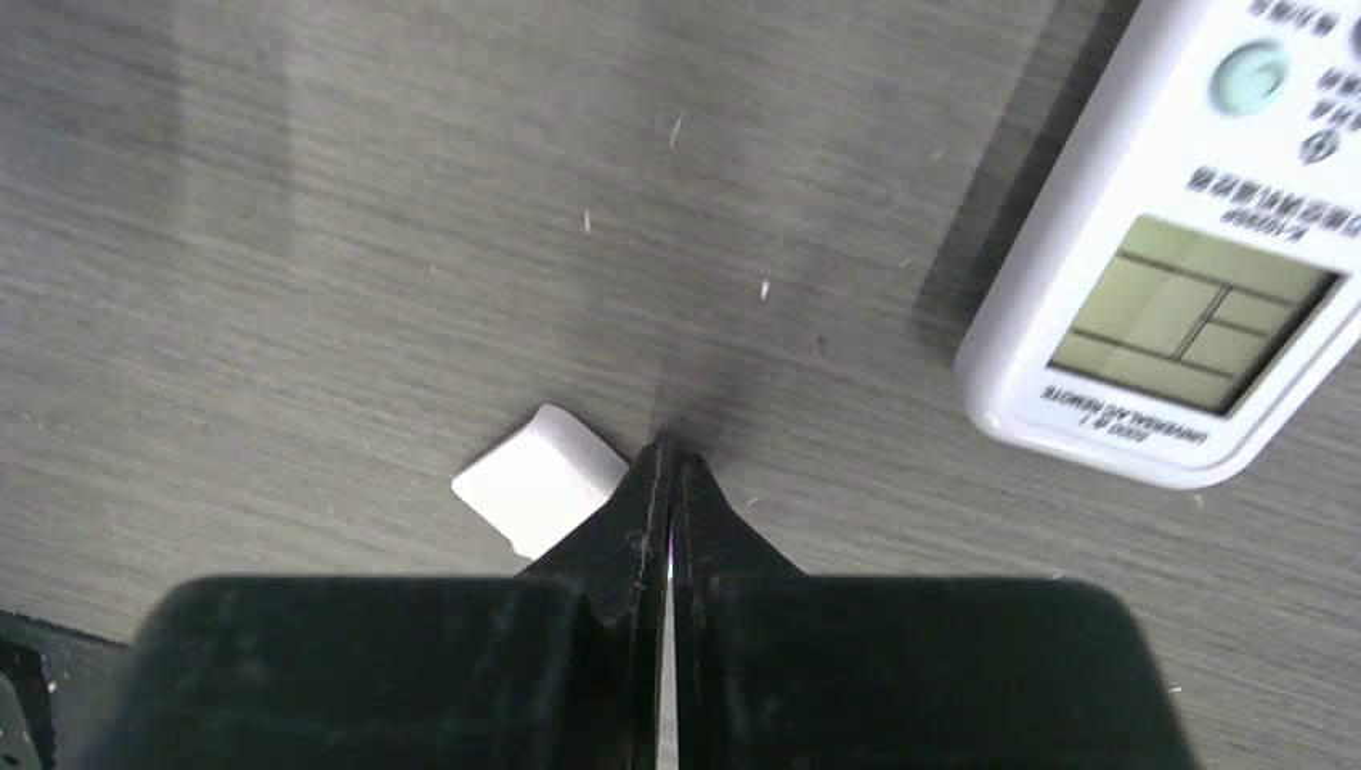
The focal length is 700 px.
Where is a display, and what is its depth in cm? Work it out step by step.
Pixel: (1198, 305)
Edge pixels: (1169, 400), (1218, 239)
Size in pixels = √((1218 − 1169)² + (400 − 239)²) = 168 px
Physical size ≈ 2.5 cm
Depth = focal length × physical size ÷ size in pixels = 700 × 2.5 ÷ 168 = 10.4 cm
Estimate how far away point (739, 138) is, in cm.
11.6
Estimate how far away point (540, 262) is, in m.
0.131
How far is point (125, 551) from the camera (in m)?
0.188
